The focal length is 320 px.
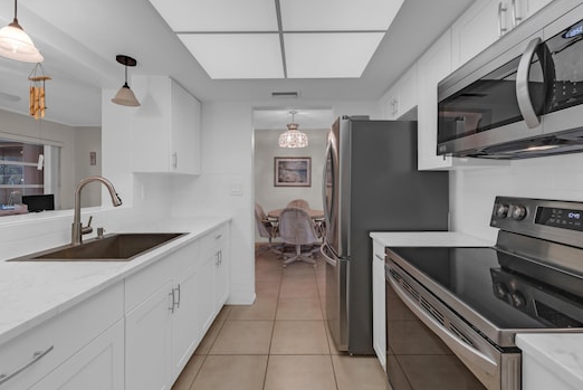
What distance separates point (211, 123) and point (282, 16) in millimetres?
2019

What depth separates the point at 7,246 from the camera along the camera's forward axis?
148 centimetres

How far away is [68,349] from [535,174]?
6.32 feet

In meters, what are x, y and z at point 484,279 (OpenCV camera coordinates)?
(0.67, 0.29, 1.11)

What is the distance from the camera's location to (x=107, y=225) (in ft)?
7.37

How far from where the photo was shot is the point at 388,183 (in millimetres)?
2247

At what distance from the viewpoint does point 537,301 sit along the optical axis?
2.99 ft

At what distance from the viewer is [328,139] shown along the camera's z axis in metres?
2.58

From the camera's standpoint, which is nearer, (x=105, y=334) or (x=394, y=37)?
(x=105, y=334)

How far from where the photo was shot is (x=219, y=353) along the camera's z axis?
2.38m

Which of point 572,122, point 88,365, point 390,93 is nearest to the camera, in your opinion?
point 572,122

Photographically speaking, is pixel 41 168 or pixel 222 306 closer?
pixel 41 168

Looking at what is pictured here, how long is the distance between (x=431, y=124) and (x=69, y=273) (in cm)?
198

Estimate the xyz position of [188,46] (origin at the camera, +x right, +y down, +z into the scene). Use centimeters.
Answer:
(-61, -88, 185)

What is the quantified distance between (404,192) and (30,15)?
7.99 feet

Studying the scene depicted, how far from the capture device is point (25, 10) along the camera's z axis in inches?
63.6

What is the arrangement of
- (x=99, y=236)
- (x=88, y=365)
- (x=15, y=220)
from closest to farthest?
(x=88, y=365)
(x=15, y=220)
(x=99, y=236)

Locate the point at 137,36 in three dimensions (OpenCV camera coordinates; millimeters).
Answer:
(-893, -926, 1832)

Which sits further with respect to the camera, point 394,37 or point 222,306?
point 222,306

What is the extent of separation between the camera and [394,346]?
5.03 ft

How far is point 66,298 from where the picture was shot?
3.13ft

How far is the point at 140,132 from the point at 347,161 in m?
1.71

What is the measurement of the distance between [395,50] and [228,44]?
1.08m
